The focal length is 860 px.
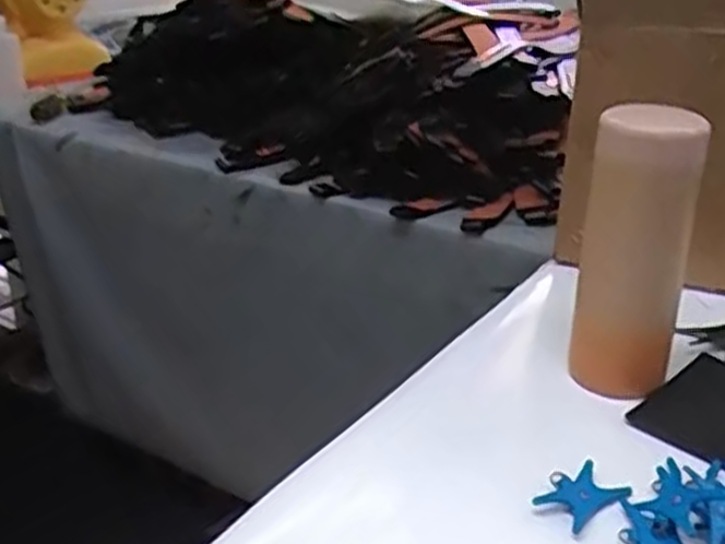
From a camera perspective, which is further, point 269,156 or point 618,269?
point 269,156

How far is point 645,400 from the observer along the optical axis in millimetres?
530

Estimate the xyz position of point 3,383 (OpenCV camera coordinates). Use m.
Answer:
(-0.593, 0.185, 1.435)

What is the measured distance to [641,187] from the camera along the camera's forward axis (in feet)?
1.619

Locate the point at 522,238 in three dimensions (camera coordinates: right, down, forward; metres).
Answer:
(0.149, -0.031, 0.798)

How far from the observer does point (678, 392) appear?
21.16 inches

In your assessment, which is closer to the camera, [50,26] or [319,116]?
[319,116]

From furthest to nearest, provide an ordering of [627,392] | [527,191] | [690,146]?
[527,191] → [627,392] → [690,146]

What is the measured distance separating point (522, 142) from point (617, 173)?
404mm

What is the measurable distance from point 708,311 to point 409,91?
38.0cm

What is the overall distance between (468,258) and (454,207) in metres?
0.053

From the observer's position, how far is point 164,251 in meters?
1.099

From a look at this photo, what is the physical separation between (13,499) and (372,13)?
1054 mm

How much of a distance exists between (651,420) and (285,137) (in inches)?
23.82

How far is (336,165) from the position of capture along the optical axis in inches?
38.03

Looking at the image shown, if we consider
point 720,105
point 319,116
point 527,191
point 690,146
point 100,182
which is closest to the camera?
point 690,146

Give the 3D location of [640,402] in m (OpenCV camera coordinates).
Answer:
(0.171, 0.080, 0.530)

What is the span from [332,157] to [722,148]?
0.449 meters

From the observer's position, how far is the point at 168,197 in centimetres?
104.8

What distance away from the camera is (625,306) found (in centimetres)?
52.1

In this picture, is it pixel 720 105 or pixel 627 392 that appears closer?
pixel 627 392

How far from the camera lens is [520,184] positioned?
0.864 metres

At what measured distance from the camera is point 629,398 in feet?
1.753
